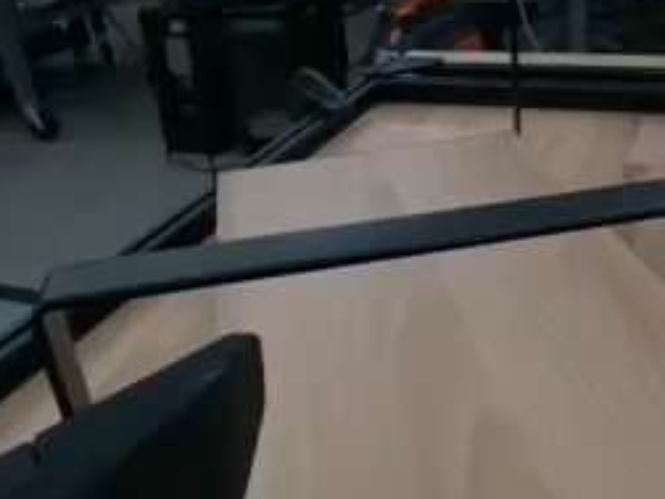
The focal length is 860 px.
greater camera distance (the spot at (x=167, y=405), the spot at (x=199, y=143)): The spot at (x=199, y=143).
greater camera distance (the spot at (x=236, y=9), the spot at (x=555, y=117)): The spot at (x=236, y=9).
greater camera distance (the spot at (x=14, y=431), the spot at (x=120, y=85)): The spot at (x=120, y=85).
